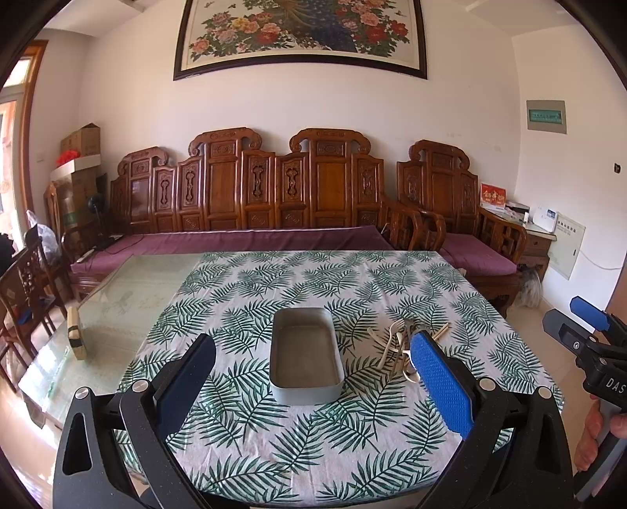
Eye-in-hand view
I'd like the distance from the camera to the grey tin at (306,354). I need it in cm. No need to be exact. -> About 46 cm from the camera.
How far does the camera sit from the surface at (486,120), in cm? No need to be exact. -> Close to 130 cm.
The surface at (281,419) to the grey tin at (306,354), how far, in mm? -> Looks like 154 mm.
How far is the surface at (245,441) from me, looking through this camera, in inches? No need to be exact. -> It's about 11 in away.
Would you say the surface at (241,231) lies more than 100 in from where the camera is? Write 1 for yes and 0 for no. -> 0
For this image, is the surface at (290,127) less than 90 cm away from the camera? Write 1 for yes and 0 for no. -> 0
